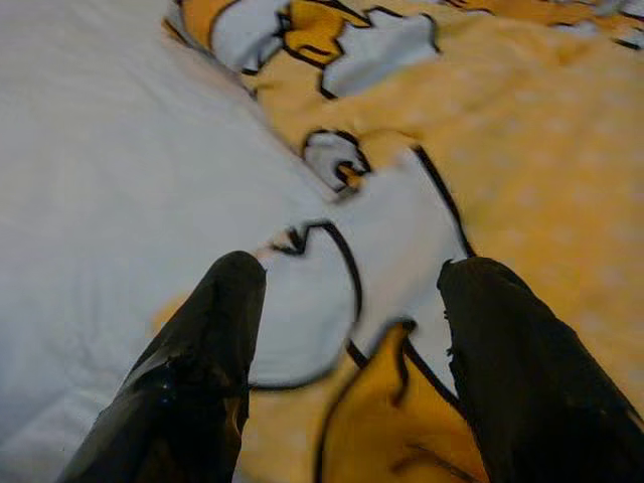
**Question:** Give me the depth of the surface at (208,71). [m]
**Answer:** The camera is 0.423 m from the surface at (208,71).

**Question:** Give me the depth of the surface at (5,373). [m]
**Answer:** The camera is 0.258 m from the surface at (5,373).

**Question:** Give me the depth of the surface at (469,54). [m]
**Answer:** The camera is 0.344 m from the surface at (469,54).

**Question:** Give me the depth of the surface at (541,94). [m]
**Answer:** The camera is 0.282 m from the surface at (541,94).

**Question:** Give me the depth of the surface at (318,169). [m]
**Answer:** The camera is 0.327 m from the surface at (318,169).

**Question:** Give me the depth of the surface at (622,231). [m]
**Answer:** The camera is 0.229 m from the surface at (622,231).

